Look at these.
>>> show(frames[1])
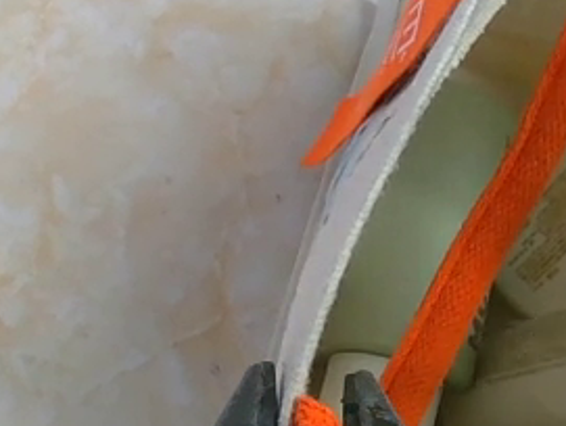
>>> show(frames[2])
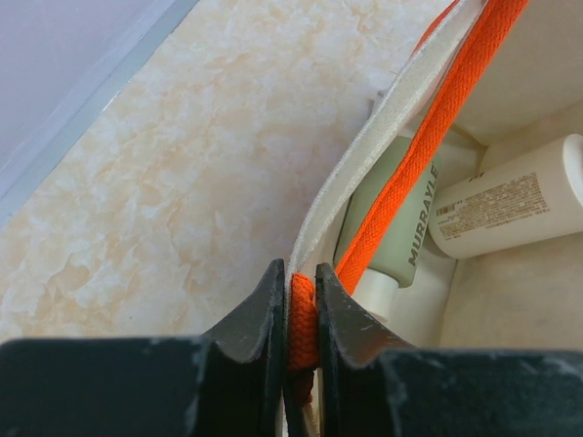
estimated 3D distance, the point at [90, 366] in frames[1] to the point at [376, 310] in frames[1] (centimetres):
12.4
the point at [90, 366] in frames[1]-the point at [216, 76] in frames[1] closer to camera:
point at [90, 366] in frames[1]
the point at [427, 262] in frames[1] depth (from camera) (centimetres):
31.9
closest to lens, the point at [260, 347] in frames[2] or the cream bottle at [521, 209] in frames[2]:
point at [260, 347] in frames[2]
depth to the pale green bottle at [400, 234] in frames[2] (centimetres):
30.3
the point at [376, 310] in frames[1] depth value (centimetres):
31.3
